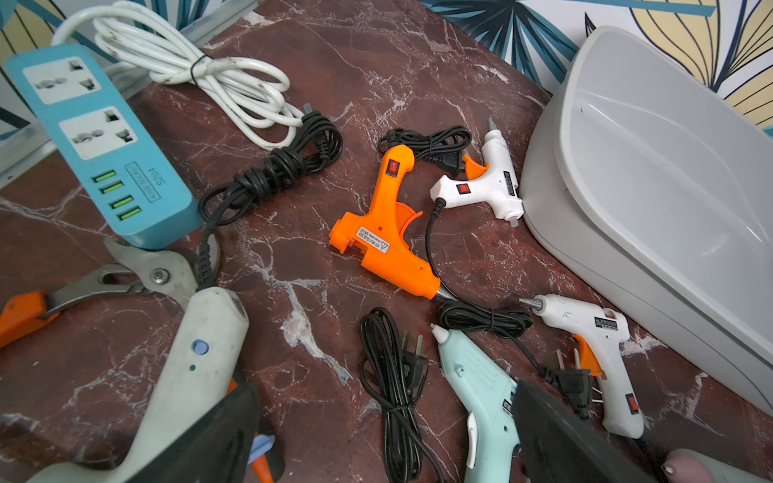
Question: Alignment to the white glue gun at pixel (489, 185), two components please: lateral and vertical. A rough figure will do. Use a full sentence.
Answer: For the TCP to aim directly at the white glue gun at pixel (489, 185), the required in-plane correction is 0.11m to the right and 0.01m up.

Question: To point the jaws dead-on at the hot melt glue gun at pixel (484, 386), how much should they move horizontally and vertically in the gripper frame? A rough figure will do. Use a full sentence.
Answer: In gripper coordinates, pointing the fingers straight at the hot melt glue gun at pixel (484, 386) calls for a shift of 0.08m to the right and 0.10m down.

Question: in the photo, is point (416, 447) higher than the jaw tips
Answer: No.

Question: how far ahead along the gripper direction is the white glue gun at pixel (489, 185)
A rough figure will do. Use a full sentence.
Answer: The gripper's remaining advance to be level with the white glue gun at pixel (489, 185) is 0.22m.

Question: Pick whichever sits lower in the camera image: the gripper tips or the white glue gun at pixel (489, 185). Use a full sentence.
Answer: In the camera image, the gripper tips appear lower than the white glue gun at pixel (489, 185).

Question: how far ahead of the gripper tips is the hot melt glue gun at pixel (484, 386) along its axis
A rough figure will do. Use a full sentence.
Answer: Along the tool axis, the hot melt glue gun at pixel (484, 386) sits beyond the tool tip by 0.08m.

